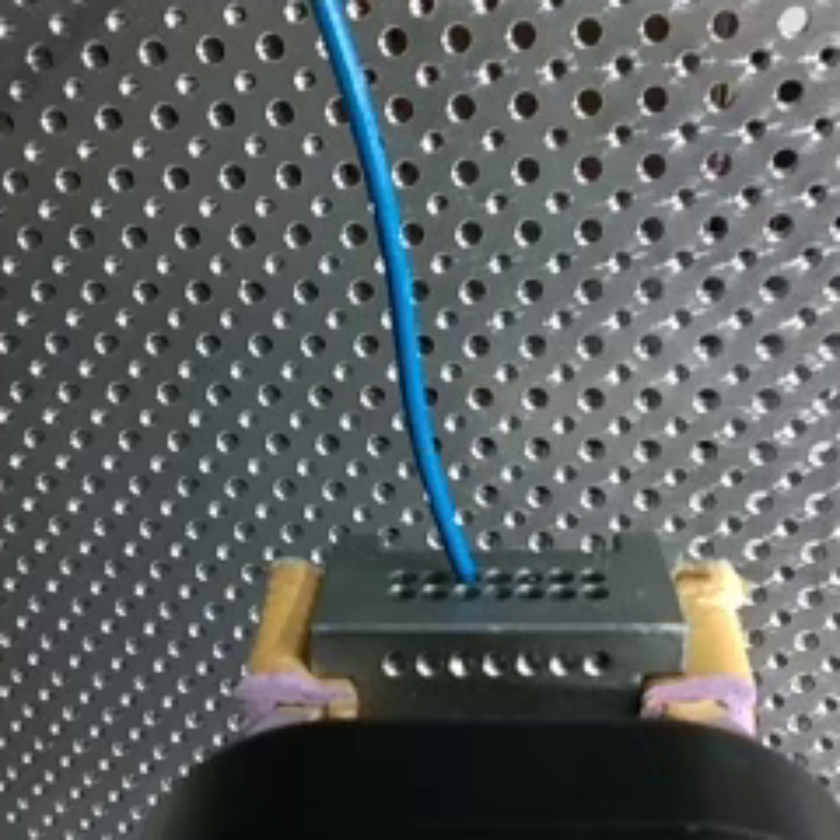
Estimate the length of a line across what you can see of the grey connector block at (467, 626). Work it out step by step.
True size ≈ 4.0 cm
Edges: (313, 626), (684, 626)
Size in pixels = 684 - 313 = 371 px
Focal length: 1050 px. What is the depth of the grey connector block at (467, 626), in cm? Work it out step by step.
Distance = focal length × true size / size in pixels = 1050 × 4.0 / 371 = 11.3 cm
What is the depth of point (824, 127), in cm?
32.2
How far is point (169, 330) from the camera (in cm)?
38.6
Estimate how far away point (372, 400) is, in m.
0.389
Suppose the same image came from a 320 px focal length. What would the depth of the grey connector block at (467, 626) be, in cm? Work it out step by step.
Distance = focal length × true size / size in pixels = 320 × 4.0 / 371 = 3.5 cm
